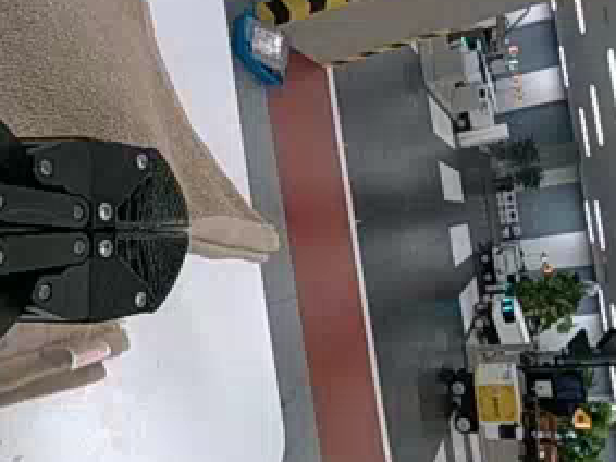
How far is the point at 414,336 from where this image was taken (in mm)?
4157

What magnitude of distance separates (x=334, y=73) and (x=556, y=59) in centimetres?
1113.6

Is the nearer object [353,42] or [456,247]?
[353,42]

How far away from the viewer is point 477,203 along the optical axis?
966.0 centimetres

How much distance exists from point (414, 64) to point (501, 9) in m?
3.721

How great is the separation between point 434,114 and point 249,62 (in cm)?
524.1

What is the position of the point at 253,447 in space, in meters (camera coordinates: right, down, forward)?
(-0.052, 0.209, 0.463)

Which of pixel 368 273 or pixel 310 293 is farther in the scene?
pixel 368 273

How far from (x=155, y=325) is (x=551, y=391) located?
13.029 metres

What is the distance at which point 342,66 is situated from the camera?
138.52 inches

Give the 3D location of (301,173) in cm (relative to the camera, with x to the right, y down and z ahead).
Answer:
(-3.1, -32.0, 263.2)

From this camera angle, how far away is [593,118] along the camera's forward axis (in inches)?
378.75

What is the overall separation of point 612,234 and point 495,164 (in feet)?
15.388

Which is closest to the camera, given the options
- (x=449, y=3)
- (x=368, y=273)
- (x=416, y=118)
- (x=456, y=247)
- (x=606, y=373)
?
(x=449, y=3)

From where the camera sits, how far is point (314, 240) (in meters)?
2.663

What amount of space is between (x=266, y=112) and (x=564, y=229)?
1305.8 centimetres

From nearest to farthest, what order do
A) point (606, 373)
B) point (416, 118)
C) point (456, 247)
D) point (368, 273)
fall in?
point (368, 273)
point (416, 118)
point (456, 247)
point (606, 373)

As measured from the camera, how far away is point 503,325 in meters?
6.611

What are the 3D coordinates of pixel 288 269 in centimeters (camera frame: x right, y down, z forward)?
(-9.2, 18.9, 237.0)

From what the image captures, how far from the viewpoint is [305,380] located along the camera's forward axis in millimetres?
2380

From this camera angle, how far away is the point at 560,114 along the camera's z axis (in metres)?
12.506

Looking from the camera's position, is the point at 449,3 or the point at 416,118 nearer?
the point at 449,3

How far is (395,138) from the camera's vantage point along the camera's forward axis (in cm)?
454.8
